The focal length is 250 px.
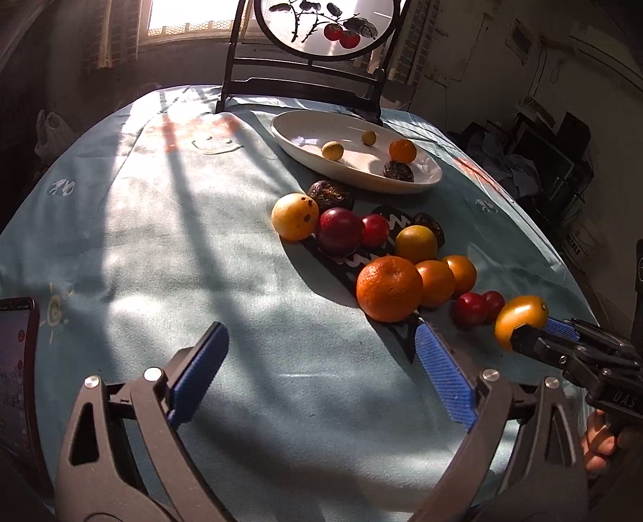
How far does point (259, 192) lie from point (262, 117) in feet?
0.74

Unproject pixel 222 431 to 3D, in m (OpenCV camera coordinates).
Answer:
(-0.051, 0.091, 0.096)

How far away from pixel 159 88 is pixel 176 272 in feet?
3.67

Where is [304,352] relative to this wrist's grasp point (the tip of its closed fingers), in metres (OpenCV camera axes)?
(-0.010, 0.024, 0.011)

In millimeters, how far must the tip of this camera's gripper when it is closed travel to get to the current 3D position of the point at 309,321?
27

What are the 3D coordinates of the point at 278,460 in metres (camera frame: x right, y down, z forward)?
(-0.022, 0.105, 0.092)

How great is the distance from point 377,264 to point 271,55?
111.7 cm

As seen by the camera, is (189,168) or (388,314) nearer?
(388,314)

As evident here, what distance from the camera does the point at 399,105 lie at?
1085mm

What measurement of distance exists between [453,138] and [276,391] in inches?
58.44

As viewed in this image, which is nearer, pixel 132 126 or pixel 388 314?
pixel 388 314

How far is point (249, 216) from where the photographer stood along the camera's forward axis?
21.0 centimetres

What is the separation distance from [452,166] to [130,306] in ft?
1.79

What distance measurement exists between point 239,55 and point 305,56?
0.65 metres

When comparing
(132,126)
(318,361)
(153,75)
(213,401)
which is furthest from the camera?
(153,75)

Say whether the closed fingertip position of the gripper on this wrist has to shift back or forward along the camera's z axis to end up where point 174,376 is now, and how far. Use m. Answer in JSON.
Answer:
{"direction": "back", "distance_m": 0.065}

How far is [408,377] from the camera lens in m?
0.14

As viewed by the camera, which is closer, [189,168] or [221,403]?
[221,403]

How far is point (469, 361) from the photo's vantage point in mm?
75

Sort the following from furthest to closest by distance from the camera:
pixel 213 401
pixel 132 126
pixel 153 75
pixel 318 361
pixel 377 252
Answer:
pixel 153 75 → pixel 132 126 → pixel 377 252 → pixel 318 361 → pixel 213 401

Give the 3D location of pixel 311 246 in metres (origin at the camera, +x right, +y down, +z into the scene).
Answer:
(-0.008, -0.007, 0.205)

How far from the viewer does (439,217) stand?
11.35 inches

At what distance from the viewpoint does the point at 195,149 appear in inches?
10.38

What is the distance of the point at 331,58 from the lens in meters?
0.41

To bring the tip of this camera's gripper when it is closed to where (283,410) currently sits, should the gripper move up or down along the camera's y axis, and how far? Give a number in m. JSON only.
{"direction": "down", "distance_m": 0.050}

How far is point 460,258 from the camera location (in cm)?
19.6

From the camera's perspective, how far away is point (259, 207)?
0.22 m
